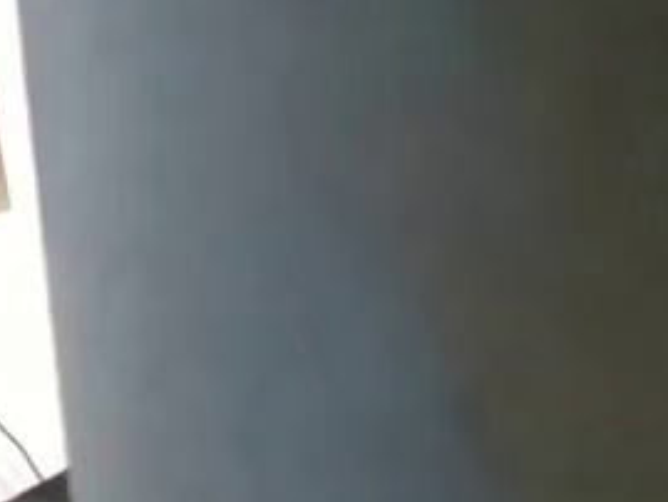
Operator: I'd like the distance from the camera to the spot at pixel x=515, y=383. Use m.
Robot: 0.046
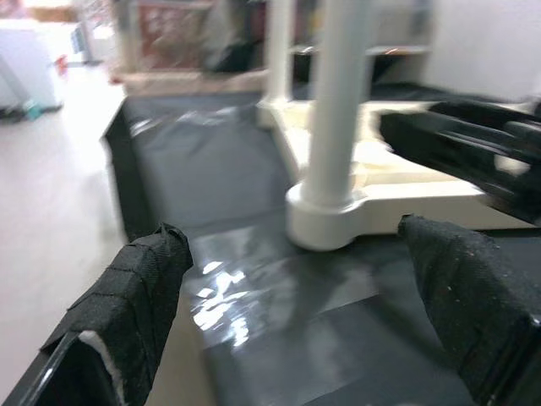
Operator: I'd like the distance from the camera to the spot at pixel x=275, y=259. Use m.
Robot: 0.235
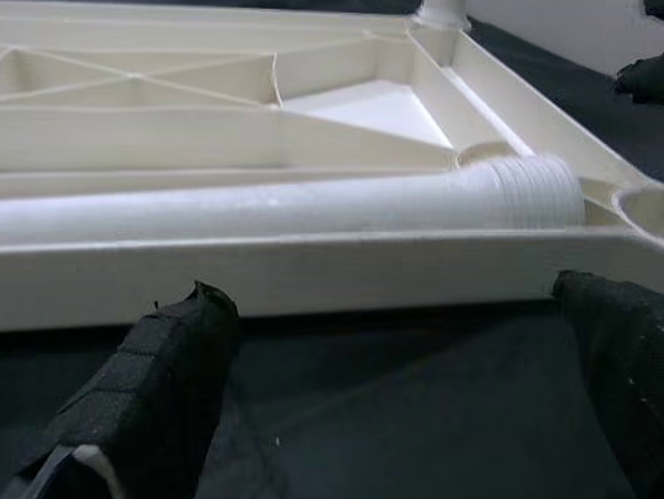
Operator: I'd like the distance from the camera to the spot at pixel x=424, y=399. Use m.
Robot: 0.167
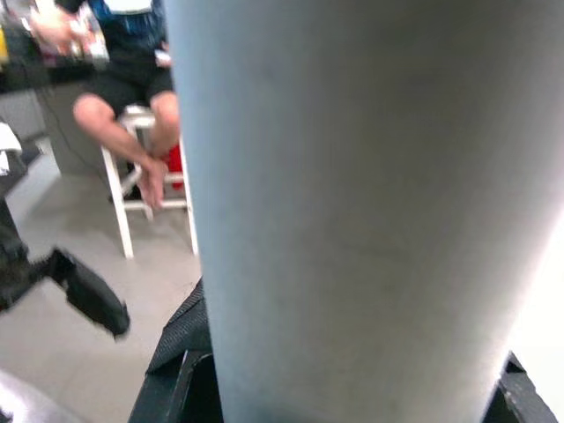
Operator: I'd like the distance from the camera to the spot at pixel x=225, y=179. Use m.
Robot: 0.050
